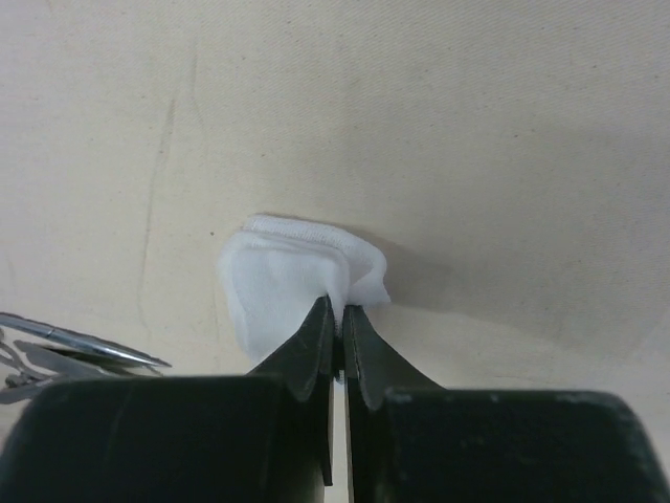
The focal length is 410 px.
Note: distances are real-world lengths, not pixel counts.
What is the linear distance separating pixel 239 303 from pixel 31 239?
0.371ft

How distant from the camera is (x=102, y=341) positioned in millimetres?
226

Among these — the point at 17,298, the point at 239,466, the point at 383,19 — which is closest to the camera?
the point at 239,466

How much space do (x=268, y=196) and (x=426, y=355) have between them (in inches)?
3.33

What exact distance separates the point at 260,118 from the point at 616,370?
0.143 metres

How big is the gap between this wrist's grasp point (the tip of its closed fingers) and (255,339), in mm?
46

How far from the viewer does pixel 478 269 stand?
0.132m

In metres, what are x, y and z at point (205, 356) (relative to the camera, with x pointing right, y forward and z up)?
(-0.069, 0.205, -0.049)

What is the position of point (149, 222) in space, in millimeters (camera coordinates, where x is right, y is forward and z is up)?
(-78, 165, 14)

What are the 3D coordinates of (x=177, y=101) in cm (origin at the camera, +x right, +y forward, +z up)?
(-5.3, 13.1, 5.0)

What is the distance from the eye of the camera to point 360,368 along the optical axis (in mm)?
85

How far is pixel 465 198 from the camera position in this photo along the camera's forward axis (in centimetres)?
12.0

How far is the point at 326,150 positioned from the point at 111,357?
185 millimetres

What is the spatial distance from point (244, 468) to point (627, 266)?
0.410ft

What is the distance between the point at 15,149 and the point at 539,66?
0.192 metres

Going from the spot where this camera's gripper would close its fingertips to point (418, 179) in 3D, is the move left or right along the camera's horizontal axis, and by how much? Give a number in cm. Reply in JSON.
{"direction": "right", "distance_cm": 2.3}

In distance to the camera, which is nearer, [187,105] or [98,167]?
[187,105]

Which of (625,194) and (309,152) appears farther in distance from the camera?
(309,152)

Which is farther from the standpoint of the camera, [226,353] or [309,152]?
[226,353]

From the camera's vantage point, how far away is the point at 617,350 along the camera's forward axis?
133 millimetres

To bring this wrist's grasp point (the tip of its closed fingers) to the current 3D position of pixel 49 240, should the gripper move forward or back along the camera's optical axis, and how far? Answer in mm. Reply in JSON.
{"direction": "forward", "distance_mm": 41}

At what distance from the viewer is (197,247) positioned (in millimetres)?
164

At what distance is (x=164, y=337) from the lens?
0.676 ft

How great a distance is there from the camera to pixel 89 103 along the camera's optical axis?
141 millimetres

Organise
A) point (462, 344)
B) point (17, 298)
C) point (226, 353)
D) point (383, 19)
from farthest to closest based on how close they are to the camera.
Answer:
point (17, 298) > point (226, 353) > point (462, 344) > point (383, 19)

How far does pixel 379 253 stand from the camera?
13.8cm

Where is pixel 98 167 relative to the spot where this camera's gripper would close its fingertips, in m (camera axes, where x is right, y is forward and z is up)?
(-0.093, 0.007, 0.053)
